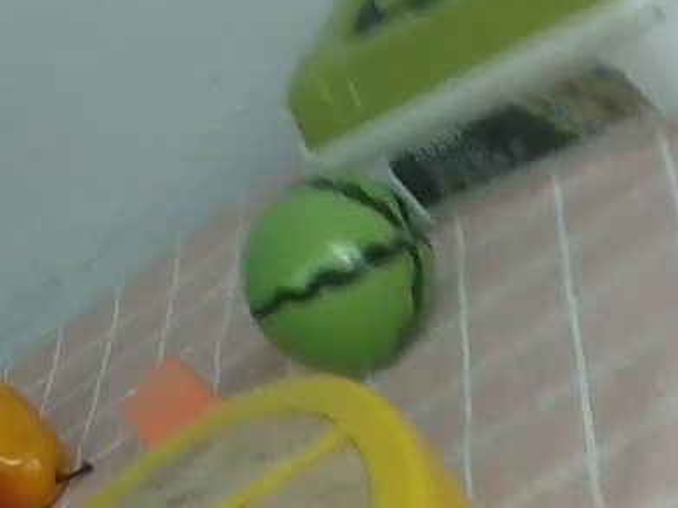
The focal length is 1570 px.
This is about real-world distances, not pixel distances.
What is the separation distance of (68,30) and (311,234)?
324 millimetres

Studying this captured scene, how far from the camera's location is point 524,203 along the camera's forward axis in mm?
596

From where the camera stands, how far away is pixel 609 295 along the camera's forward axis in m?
0.52

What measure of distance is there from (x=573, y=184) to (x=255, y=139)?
363 mm

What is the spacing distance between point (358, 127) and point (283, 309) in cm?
8.9

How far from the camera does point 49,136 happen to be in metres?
0.91

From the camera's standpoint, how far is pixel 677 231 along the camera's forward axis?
514mm

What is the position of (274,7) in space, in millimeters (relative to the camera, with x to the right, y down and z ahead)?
(-35, -133, 867)

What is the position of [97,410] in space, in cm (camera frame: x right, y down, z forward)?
(-12.0, 7.8, 77.6)

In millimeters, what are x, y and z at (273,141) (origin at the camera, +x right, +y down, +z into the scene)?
(-38, -65, 917)

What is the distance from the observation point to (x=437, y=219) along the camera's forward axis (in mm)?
638

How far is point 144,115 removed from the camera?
2.967 ft

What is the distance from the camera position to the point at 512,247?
1.910 ft

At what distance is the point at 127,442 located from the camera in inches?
28.54

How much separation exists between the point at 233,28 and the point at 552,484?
1.502ft

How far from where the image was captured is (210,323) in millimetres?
738
